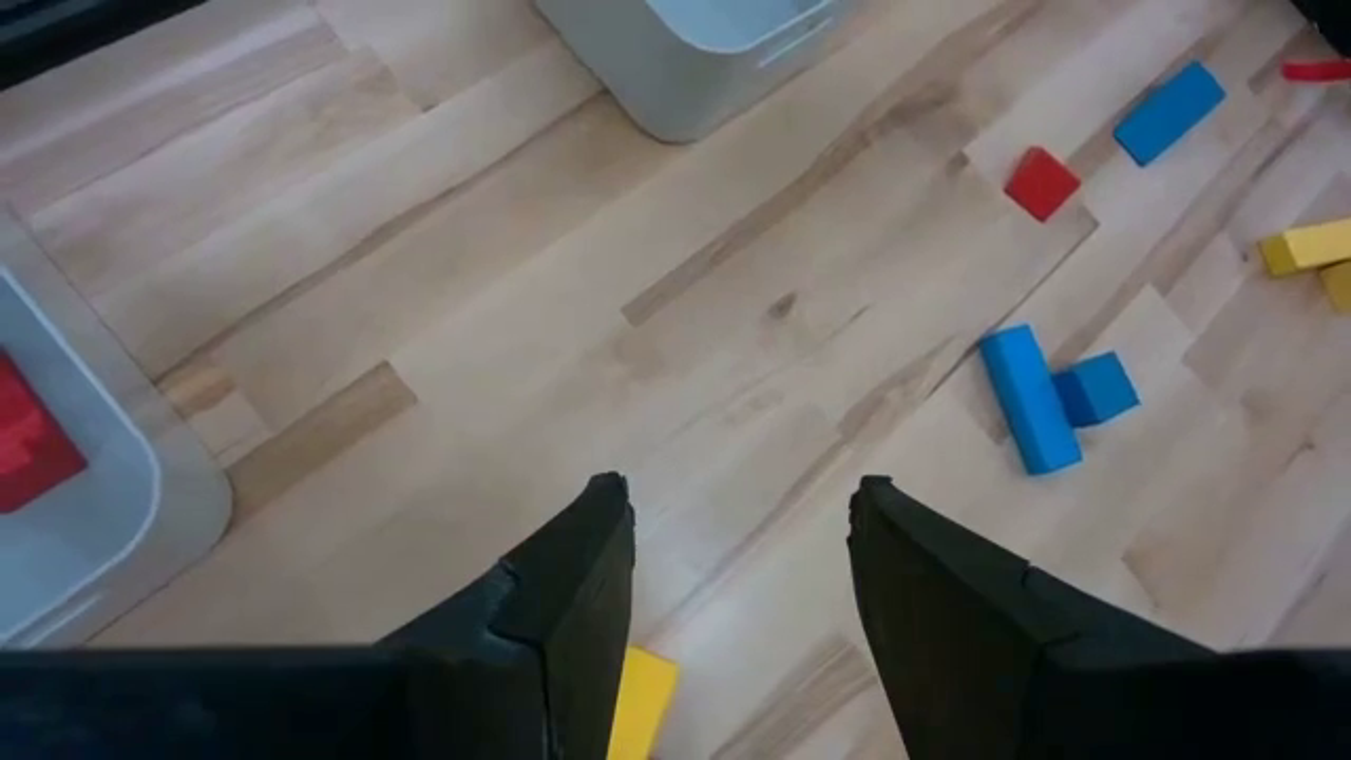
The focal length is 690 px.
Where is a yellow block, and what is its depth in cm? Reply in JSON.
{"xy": [649, 676], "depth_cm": 27.4}
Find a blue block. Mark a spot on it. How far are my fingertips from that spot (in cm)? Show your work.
Where the fingertips would meet: pixel (744, 506), depth: about 11.0 cm
Blue block: pixel (1189, 96), depth: about 43.5 cm
Forward = object depth - fingertip depth = 43.5 - 11.0 = 32.5 cm
Right of the fingertips: about 31.7 cm
Down from the fingertips: about -20.6 cm
Distance = sqrt(forward^2 + right^2 + down^2) = sqrt(32.5^2 + 31.7^2 + (-20.6)^2) = 49.9 cm
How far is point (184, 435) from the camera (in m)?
0.262
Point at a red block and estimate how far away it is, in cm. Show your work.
Position in the image: (1043, 182)
Edges: (1018, 165), (1062, 202)
Apparent size = sqrt((1062 - 1018)^2 + (202 - 165)^2) = 57 px
True size: about 3.3 cm
Depth = focal length * true size / apparent size = 690 * 3.3 / 57 = 39.9 cm
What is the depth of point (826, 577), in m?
0.317
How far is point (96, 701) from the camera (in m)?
0.036
